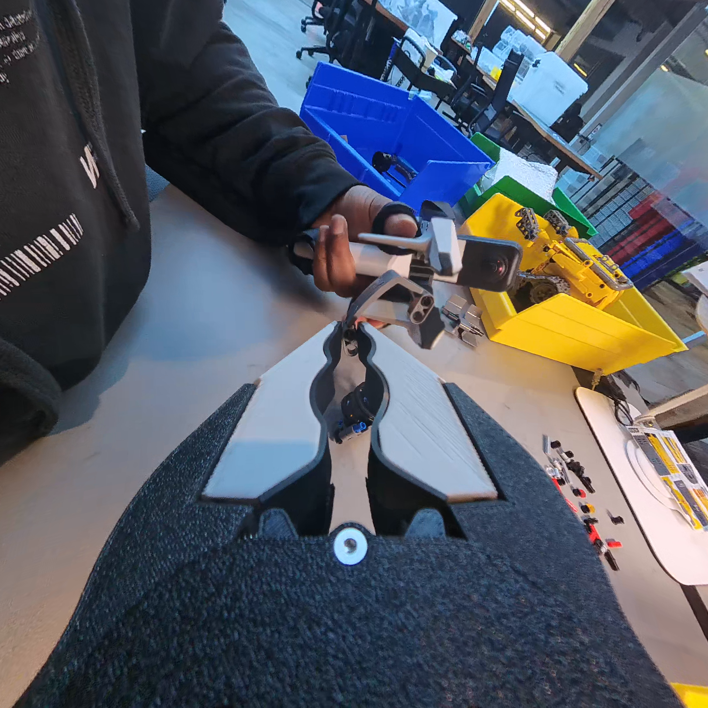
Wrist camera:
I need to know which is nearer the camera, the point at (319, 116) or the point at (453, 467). point at (453, 467)
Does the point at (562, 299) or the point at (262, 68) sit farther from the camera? point at (262, 68)
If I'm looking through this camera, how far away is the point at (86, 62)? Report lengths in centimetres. 12.8
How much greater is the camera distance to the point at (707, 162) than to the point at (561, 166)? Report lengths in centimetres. 53.2
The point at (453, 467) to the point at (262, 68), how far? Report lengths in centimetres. 354.0
